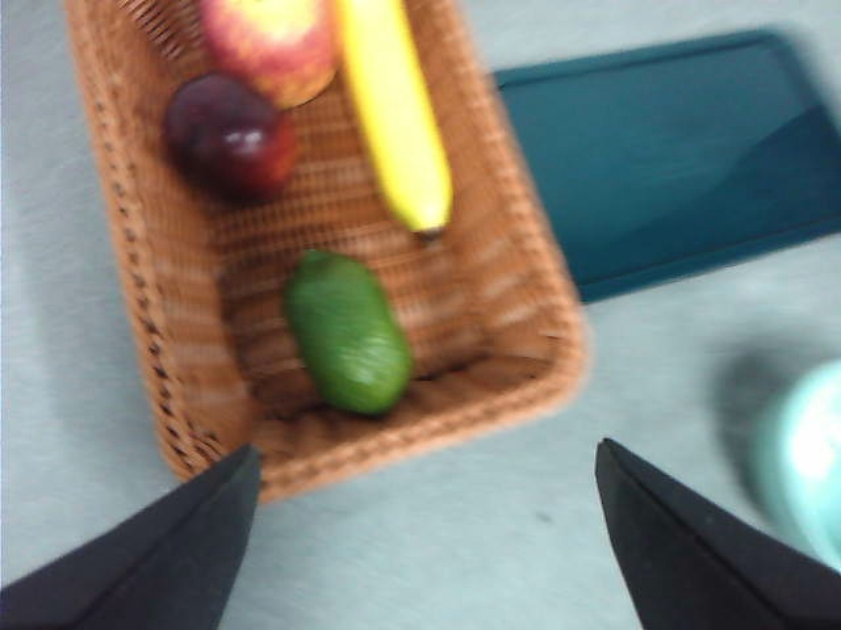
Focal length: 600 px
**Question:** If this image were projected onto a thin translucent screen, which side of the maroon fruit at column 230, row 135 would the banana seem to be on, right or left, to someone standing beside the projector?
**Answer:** Right

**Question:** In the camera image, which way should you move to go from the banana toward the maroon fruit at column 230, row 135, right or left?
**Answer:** Left

